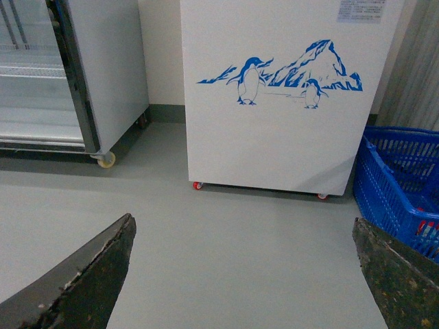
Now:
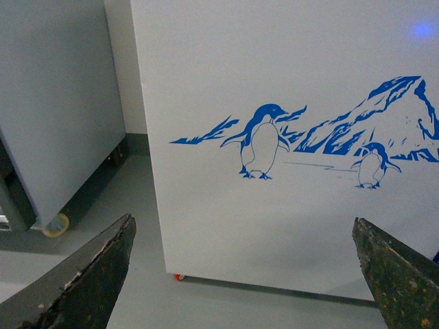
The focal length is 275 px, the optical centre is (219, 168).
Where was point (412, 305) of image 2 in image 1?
on the gripper
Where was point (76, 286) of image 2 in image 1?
on the gripper
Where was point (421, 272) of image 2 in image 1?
on the gripper
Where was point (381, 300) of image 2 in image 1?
on the gripper
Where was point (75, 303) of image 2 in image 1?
on the gripper
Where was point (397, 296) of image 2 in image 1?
on the gripper
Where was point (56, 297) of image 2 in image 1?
on the gripper
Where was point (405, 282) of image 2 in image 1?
on the gripper
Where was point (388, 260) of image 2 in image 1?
on the gripper
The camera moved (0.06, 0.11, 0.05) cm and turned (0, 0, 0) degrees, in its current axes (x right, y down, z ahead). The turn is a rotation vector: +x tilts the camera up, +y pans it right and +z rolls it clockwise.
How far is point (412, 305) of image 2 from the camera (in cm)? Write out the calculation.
Same point in image 1: it moves with the camera, so can't triangulate
Depth by eye ≈ 7.3 cm
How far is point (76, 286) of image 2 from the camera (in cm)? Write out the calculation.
Same point in image 1: it moves with the camera, so can't triangulate
Depth by eye ≈ 6.5 cm
